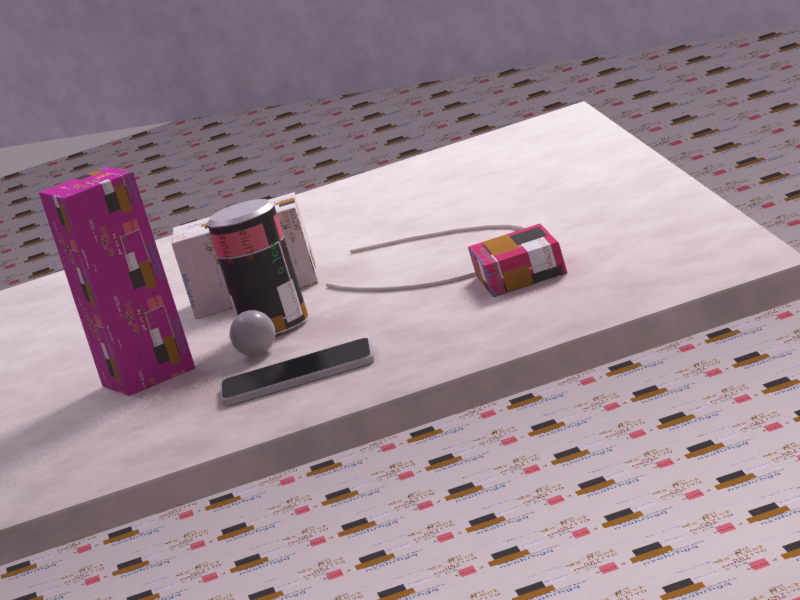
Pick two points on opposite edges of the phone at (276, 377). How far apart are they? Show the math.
Real size ~ 14.3 cm
Opposite edges: (220, 394), (372, 349)
Apparent size = sqrt((372 - 220)**2 + (394 - 349)**2) = 159 px
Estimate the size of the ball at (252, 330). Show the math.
Real size ~ 4.2 cm
Opposite edges: (252, 310), (252, 355)
Apparent size = 355 - 310 = 45 px
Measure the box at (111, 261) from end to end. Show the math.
Real size ~ 20.6 cm
Opposite edges: (83, 175), (152, 385)
Apparent size = sqrt((152 - 83)**2 + (385 - 175)**2) = 221 px
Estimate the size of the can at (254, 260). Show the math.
Real size ~ 13.0 cm
Opposite edges: (237, 204), (278, 335)
Apparent size = sqrt((278 - 237)**2 + (335 - 204)**2) = 137 px
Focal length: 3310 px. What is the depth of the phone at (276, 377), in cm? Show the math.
Depth = focal length * real size / apparent size = 3310 * 14.3 / 159 = 297.7 cm
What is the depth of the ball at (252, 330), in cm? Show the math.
Depth = focal length * real size / apparent size = 3310 * 4.2 / 45 = 308.9 cm
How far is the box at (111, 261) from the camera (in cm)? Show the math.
Depth = focal length * real size / apparent size = 3310 * 20.6 / 221 = 308.5 cm
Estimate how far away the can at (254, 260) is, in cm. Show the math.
Depth = focal length * real size / apparent size = 3310 * 13.0 / 137 = 314.1 cm
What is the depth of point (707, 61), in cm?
665.3
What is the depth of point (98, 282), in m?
3.057
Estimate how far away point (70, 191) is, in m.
3.054
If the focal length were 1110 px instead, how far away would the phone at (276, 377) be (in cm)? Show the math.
Depth = focal length * real size / apparent size = 1110 * 14.3 / 159 = 99.8 cm
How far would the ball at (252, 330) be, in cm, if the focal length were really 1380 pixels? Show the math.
Depth = focal length * real size / apparent size = 1380 * 4.2 / 45 = 128.8 cm
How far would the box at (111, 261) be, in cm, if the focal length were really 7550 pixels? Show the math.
Depth = focal length * real size / apparent size = 7550 * 20.6 / 221 = 703.8 cm
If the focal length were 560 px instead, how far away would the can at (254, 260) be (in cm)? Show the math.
Depth = focal length * real size / apparent size = 560 * 13.0 / 137 = 53.1 cm
